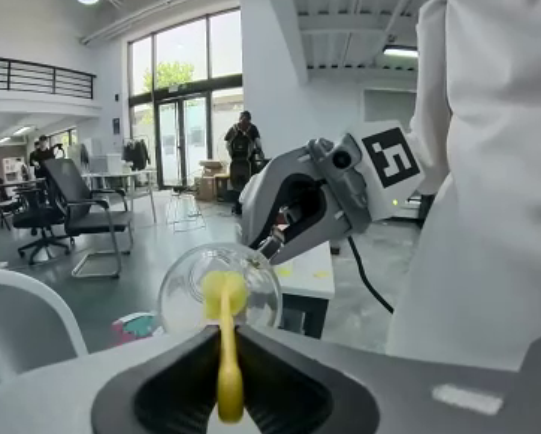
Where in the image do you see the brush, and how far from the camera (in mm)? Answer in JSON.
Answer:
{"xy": [227, 356], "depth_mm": 94}

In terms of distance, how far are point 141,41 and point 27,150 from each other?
387.9cm

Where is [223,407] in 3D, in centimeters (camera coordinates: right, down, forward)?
(-1.7, 8.3, 8.0)

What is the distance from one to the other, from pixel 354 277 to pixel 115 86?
6.359 meters

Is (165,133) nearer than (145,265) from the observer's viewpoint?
No

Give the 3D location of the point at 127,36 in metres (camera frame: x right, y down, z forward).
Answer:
(-3.272, -4.519, 3.934)

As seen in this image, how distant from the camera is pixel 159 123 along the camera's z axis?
4807 millimetres

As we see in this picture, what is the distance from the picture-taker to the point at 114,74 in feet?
13.828

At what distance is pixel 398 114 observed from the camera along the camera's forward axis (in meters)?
3.921

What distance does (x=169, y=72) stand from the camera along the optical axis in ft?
14.403

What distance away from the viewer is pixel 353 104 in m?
3.877

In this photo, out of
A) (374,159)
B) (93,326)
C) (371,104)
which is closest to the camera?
(374,159)

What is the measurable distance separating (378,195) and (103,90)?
6760 mm

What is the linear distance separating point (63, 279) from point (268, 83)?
167.23 inches

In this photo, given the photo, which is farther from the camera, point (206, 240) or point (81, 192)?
point (206, 240)

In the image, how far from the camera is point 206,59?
4212mm

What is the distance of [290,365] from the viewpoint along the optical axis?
0.070m

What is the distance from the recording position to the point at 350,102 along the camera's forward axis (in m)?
3.875
